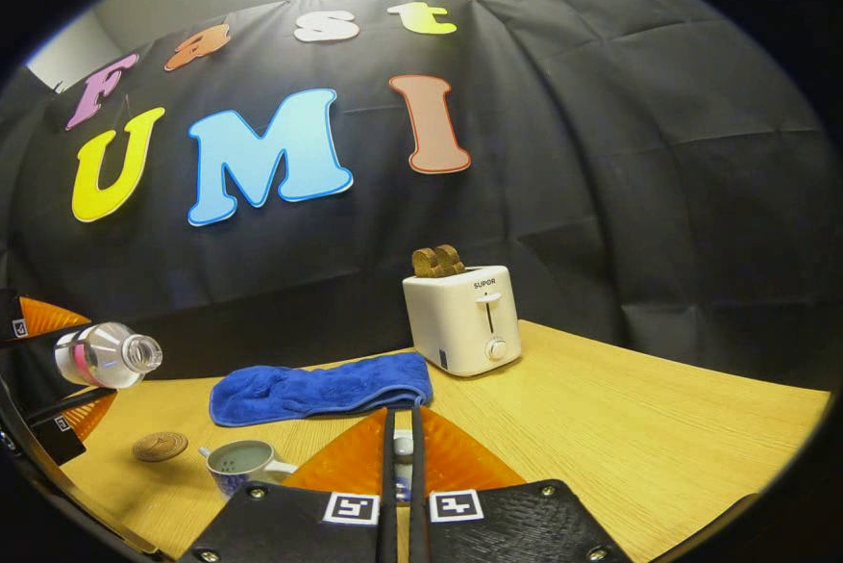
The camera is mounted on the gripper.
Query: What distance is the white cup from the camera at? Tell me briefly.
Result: 17.1 centimetres.
